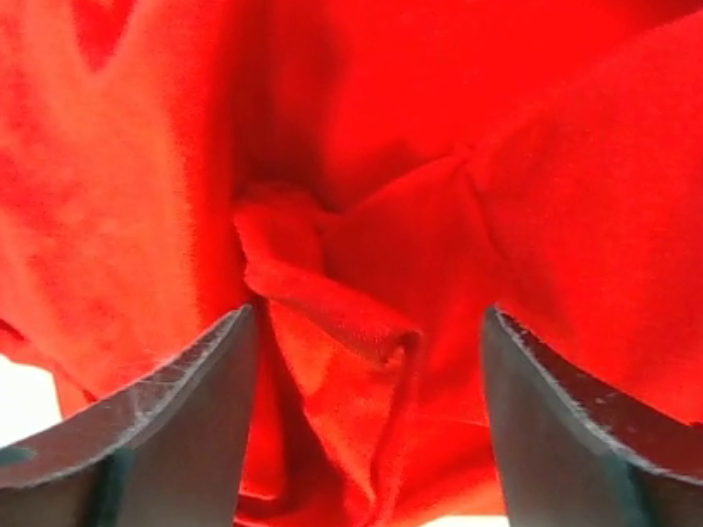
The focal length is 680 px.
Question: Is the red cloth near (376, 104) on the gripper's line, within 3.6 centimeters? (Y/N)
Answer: Y

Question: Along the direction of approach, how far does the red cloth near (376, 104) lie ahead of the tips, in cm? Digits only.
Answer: 5.5

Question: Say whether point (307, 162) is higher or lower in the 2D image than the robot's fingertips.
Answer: higher

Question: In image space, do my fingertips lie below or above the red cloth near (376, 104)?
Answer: below

